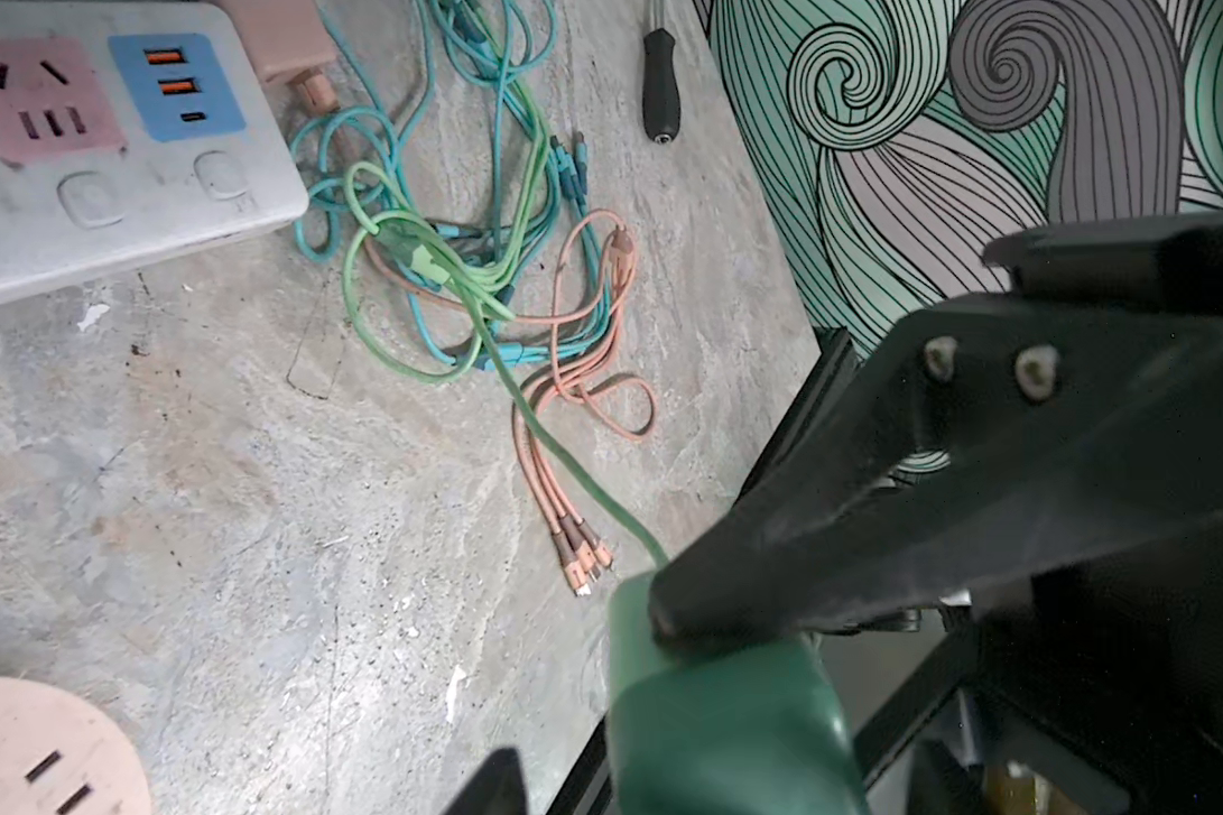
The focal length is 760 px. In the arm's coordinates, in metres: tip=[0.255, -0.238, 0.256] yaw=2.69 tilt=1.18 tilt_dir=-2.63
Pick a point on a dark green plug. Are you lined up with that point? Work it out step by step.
Dark green plug: pixel (742, 796)
Going straight down, the gripper lands at: (712, 784)
Error right in the picture ≈ -0.010 m (measured parallel to the ground, though from here the point appears right of the landing spot)
Error up in the picture ≈ 0.001 m
Picture right, in the arm's axes = (cos(yaw), sin(yaw)) = (cos(2.69), sin(2.69)) = (-0.900, 0.436)
Picture up, in the arm's axes = (-sin(yaw), cos(yaw)) = (-0.436, -0.900)
Move = error right × picture right + error up × picture up = -0.010 × (-0.900, 0.436) + 0.001 × (-0.436, -0.900) = (0.009, -0.005) m
New position = tip + move = (0.255, -0.238) + (0.009, -0.005) = (0.264, -0.243) m
Length of the move = √(0.009² + (-0.005)²) = 0.010 m
Lined up (within 0.02 m)? 0.010 < 0.02, so yes
